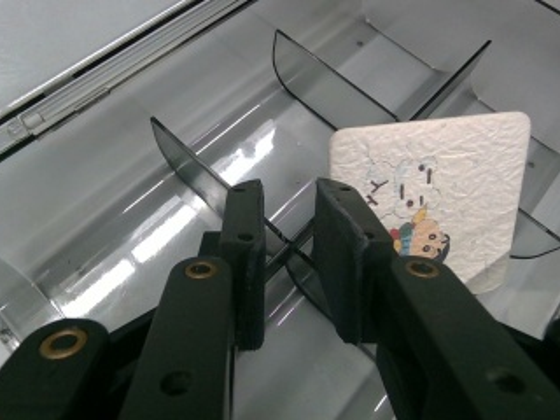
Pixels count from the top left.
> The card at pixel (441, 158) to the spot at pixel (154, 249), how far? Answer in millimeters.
Roughly 93mm in a straight line.
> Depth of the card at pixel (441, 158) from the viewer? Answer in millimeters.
The card at pixel (441, 158) sits about 105mm away.
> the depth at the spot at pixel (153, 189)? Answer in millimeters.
136mm.
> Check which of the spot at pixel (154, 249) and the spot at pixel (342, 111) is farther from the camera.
the spot at pixel (342, 111)
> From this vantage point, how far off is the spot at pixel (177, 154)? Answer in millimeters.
Roughly 124mm from the viewpoint.
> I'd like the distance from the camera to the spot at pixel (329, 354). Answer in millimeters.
It's roughly 120mm from the lens.
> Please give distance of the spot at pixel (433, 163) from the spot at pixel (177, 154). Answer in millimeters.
Best guess: 78mm.
